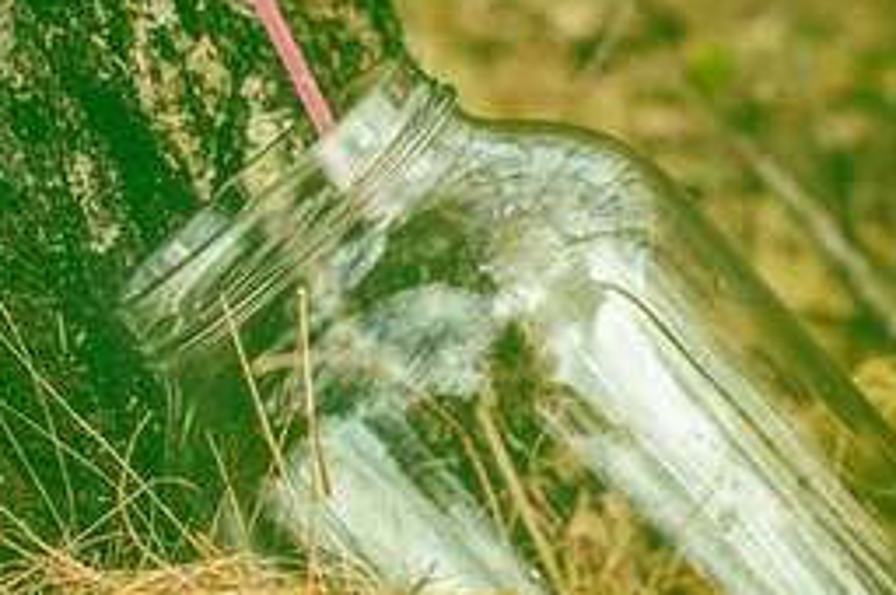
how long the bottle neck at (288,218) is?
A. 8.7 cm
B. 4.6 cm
A.
